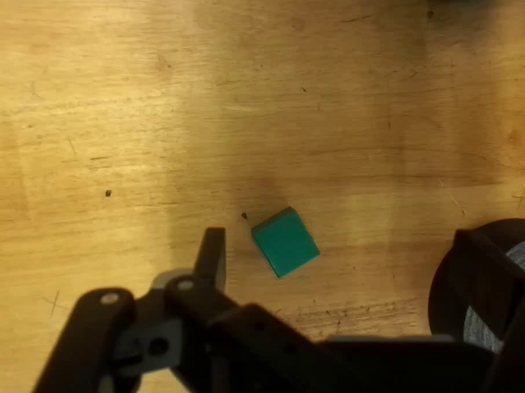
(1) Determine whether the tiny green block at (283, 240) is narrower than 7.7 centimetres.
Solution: Yes.
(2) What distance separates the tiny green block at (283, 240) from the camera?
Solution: Approximately 0.271 metres.
